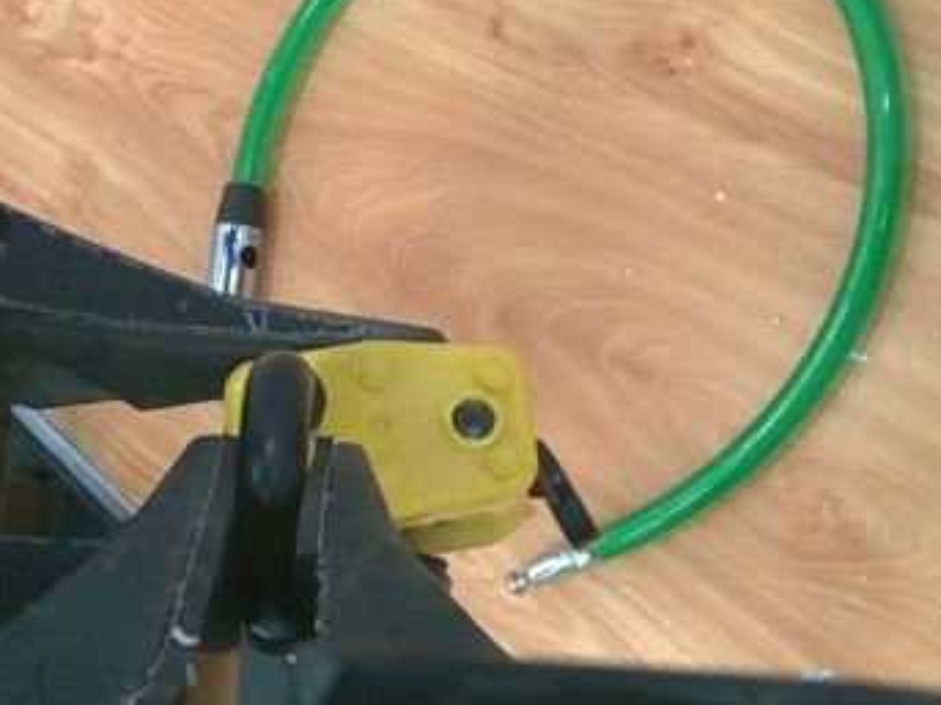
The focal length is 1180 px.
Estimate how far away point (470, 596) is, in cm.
43.0
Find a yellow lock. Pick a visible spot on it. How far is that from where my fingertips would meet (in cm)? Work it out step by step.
Where the fingertips would meet: pixel (259, 470), depth ≈ 14.9 cm
Yellow lock: pixel (426, 401), depth ≈ 17.3 cm
Ahead = object depth − fingertip depth = 17.3 − 14.9 = 2.4 cm
Right of the fingertips ≈ 2.4 cm
Down from the fingertips ≈ -0.7 cm
Distance = √(ahead² + right² + down²) = √(2.4² + 2.4² + (-0.7)²) = 3.5 cm
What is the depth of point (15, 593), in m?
0.15
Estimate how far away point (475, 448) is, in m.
0.17
